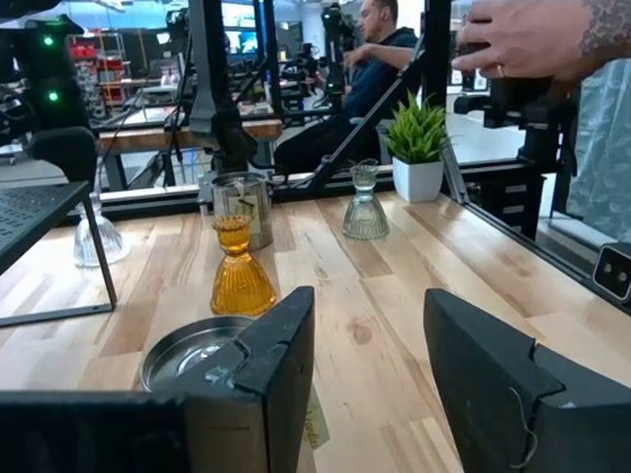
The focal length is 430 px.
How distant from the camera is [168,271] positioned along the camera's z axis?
0.557 meters

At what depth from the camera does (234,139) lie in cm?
69.7

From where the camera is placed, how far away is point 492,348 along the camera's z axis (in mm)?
70

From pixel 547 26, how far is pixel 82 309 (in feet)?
1.767

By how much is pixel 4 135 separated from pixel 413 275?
0.483 metres

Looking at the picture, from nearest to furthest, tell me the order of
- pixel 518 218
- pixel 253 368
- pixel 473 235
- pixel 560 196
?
pixel 253 368 → pixel 473 235 → pixel 518 218 → pixel 560 196

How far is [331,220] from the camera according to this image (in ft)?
2.254

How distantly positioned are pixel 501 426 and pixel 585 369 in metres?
0.016

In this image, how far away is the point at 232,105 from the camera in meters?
0.696

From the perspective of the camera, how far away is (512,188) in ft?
2.673

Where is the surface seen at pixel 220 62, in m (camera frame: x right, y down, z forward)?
(-0.145, -0.266, 0.662)

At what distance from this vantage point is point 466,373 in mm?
79

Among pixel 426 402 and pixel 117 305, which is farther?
pixel 117 305

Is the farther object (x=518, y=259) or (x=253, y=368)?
(x=518, y=259)

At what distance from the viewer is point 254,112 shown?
6.594ft

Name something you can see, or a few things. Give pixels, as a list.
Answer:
- silvery holder (199, 361)

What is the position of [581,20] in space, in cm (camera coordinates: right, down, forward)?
(22.0, -17.8, 33.9)

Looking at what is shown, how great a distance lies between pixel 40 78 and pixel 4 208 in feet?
0.668
